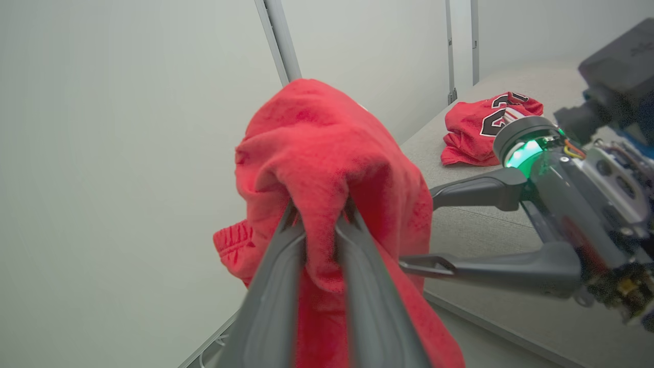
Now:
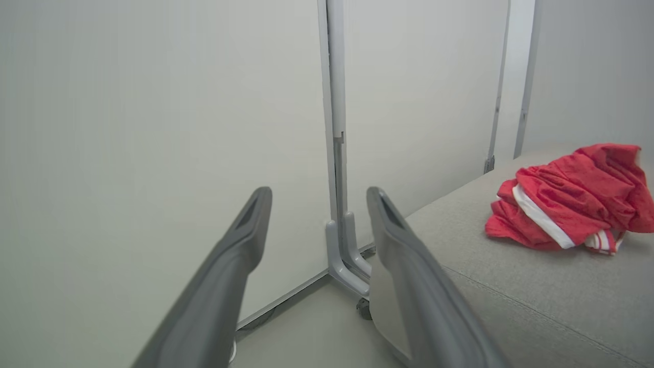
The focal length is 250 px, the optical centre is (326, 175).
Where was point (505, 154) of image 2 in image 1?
[465, 82]
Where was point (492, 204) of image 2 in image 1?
[444, 138]
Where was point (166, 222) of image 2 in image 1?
[165, 224]
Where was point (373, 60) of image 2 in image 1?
[317, 23]
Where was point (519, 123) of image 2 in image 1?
[472, 51]
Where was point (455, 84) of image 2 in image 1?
[403, 27]
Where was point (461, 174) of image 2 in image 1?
[427, 113]
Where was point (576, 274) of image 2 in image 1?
hidden
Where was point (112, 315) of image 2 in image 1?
[144, 314]
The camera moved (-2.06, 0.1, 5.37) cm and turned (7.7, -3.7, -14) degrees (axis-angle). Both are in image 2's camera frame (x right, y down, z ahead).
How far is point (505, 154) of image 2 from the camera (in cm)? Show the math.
Match in image 1: (465, 82)
Lens distortion: small
Without the rotation = (465, 82) rotated by (-7.7, 3.7, 14) degrees = (497, 153)
Parallax in x = 497 - 505 = -8 px, too small to triangulate
Estimated depth ~ 146.0 cm
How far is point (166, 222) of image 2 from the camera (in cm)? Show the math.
Match in image 1: (165, 224)
Lens distortion: small
Without the rotation = (165, 224) rotated by (-7.7, 3.7, 14) degrees = (172, 218)
Parallax in x = 172 - 166 = 6 px, too small to triangulate
Estimated depth ~ 48.4 cm
